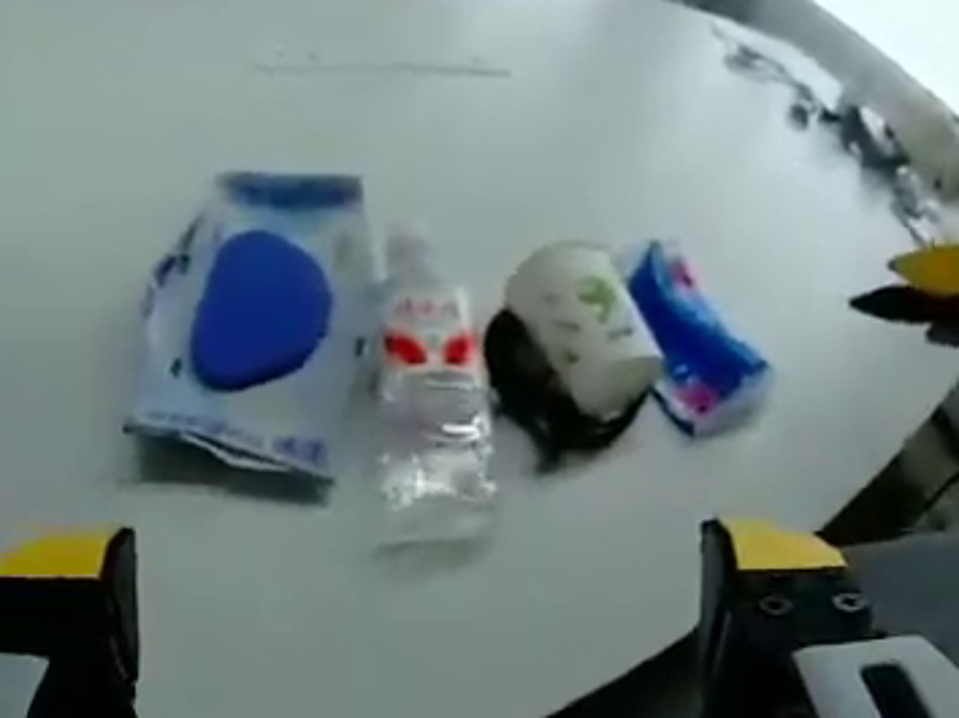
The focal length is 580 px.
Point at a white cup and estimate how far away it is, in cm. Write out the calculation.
Position in the image: (567, 291)
Edges: (539, 253), (641, 397)
Apparent size = √((641 − 539)² + (397 − 253)²) = 176 px
Real size ≈ 9.7 cm
Distance = focal length × real size ÷ apparent size = 580 × 9.7 ÷ 176 = 32.0 cm
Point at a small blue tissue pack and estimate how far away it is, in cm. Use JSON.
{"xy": [258, 318], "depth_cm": 31.2}
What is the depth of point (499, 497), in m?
0.279
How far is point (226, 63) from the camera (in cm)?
53.1
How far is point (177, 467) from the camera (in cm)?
25.4
